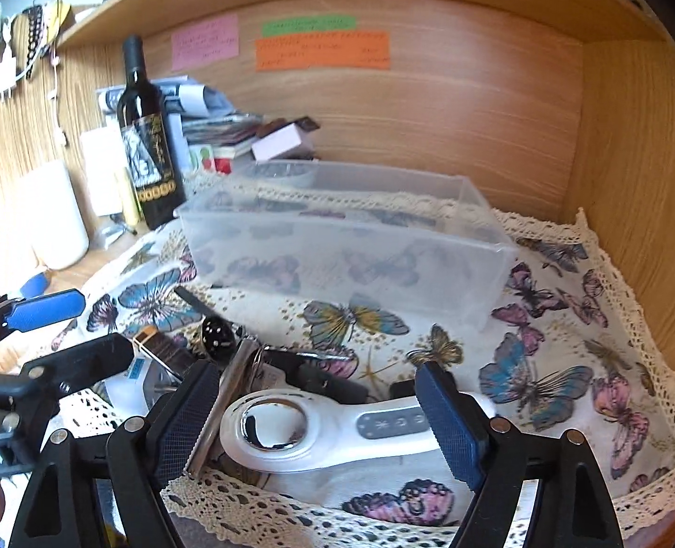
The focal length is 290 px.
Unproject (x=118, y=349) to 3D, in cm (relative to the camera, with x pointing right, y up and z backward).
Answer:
(-9.5, -3.2, -9.7)

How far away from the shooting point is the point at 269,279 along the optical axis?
23.1 cm

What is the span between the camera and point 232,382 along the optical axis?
0.156m

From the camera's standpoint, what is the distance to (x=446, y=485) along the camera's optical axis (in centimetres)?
11.5

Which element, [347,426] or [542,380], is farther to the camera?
[542,380]

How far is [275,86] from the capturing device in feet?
1.277

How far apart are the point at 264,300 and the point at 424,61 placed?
0.390 meters

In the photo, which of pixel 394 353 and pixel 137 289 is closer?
pixel 394 353

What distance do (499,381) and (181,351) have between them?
22.0 centimetres

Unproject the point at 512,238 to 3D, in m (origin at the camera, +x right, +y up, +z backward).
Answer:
(0.235, 0.051, -0.338)

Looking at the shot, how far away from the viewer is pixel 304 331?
0.206 m

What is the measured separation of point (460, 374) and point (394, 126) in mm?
362

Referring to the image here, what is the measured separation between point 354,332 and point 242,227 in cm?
11.1

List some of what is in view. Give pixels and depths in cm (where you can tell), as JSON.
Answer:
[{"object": "chrome ring", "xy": [274, 426]}, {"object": "clear plastic box", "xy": [347, 241]}, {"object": "wine bottle", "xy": [148, 138], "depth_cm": 28.3}, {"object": "butterfly cloth", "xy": [559, 336], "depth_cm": 19.8}, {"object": "white jar", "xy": [54, 214]}]

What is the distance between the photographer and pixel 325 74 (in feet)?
1.203

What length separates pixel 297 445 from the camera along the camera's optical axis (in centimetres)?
11.0

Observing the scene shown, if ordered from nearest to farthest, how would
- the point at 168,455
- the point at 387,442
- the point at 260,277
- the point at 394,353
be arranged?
the point at 168,455 → the point at 387,442 → the point at 394,353 → the point at 260,277

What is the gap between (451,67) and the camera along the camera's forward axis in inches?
12.55
